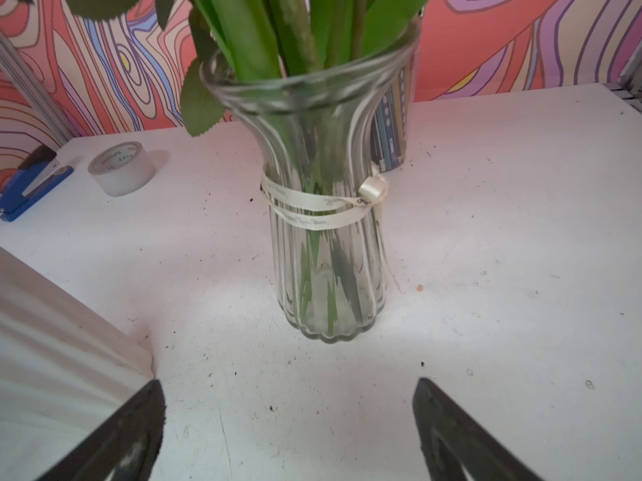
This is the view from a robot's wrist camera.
Query: In gripper coordinates, how is the vase at pixel column 308, row 116 offset from the fingertips?
1. right 6 millimetres / up 81 millimetres / forward 61 millimetres
2. right 6 millimetres / down 81 millimetres / forward 61 millimetres
Result: 1
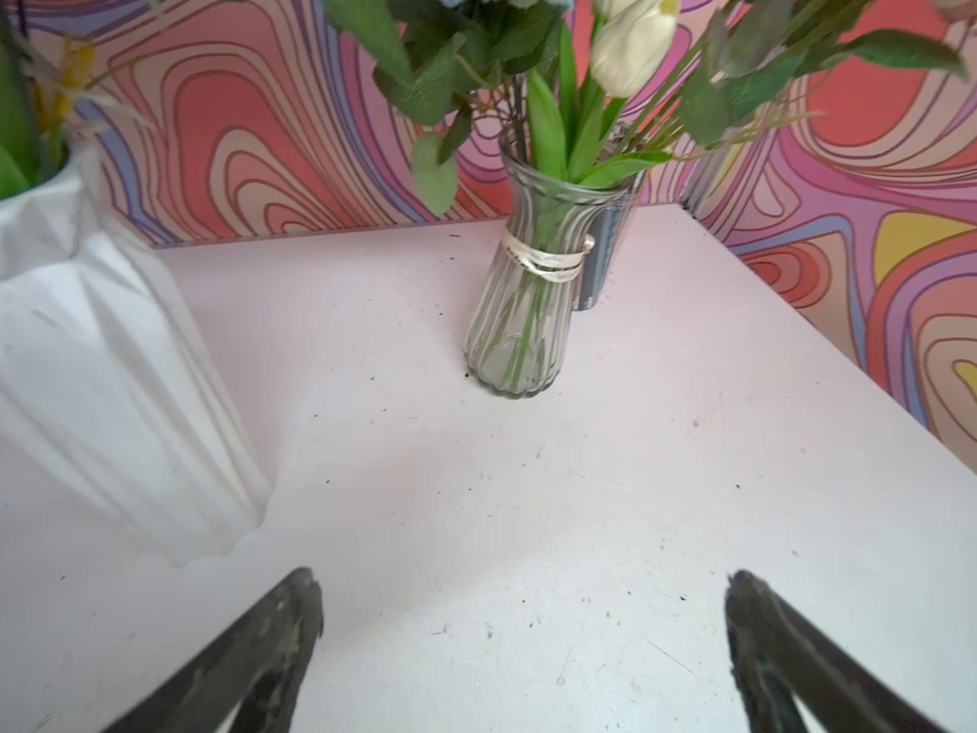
Query: In gripper coordinates, how is the leaf at pixel column 888, row 47 offset from the fingertips?
1. right 143 millimetres / up 118 millimetres / forward 127 millimetres
2. left 143 millimetres / down 118 millimetres / forward 127 millimetres
3. right 143 millimetres / down 118 millimetres / forward 127 millimetres
4. left 143 millimetres / up 118 millimetres / forward 127 millimetres
Result: 1
